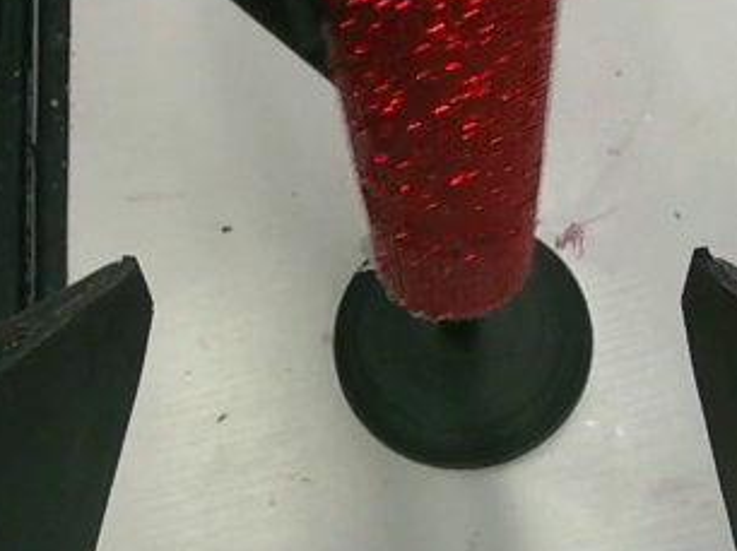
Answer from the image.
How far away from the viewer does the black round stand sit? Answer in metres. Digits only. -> 0.387
